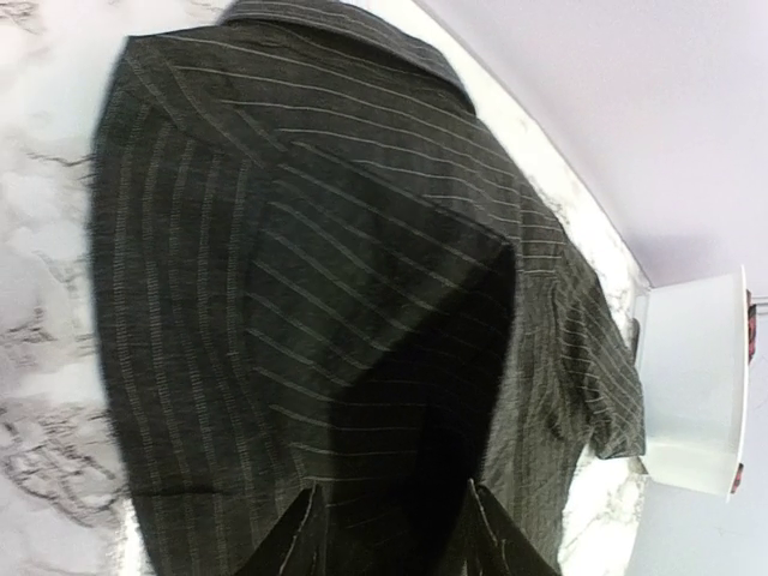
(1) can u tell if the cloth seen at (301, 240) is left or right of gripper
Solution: It's left for the cloth.
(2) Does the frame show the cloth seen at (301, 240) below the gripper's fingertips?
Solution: No.
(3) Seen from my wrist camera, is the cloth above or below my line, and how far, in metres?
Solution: I'd say 0.041 meters up.
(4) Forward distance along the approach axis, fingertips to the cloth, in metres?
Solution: About 0.091 meters, forward only.
